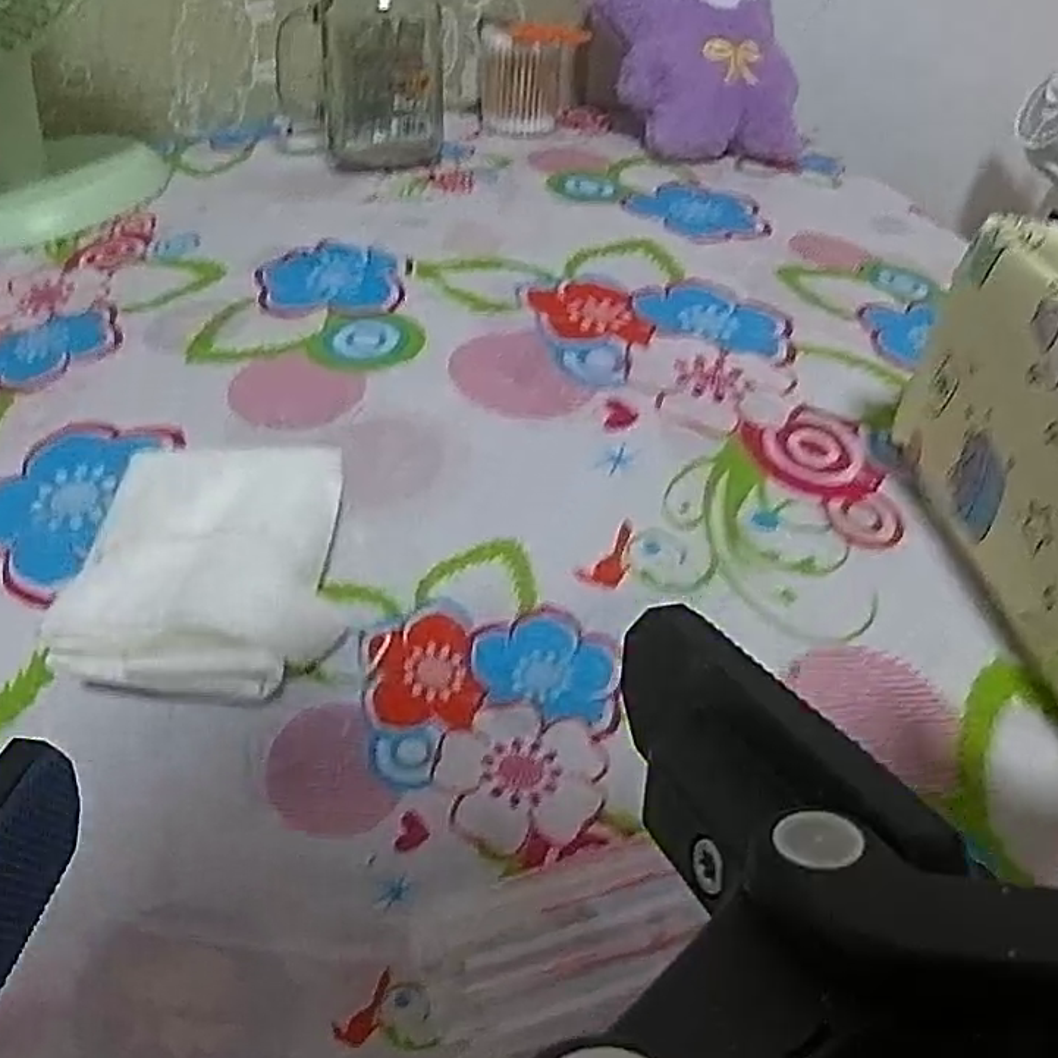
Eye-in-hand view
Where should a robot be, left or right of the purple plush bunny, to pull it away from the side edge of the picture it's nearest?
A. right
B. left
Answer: B
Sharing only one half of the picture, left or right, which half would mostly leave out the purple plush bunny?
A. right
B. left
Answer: B
